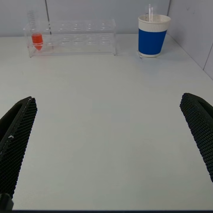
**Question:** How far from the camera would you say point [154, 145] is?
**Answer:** It's about 28.1 centimetres away.

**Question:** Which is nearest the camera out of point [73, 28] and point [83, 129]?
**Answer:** The closer one is point [83, 129].

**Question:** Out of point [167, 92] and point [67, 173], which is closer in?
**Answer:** Point [67, 173], I think.

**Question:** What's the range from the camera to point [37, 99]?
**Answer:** It's about 36.1 centimetres away.

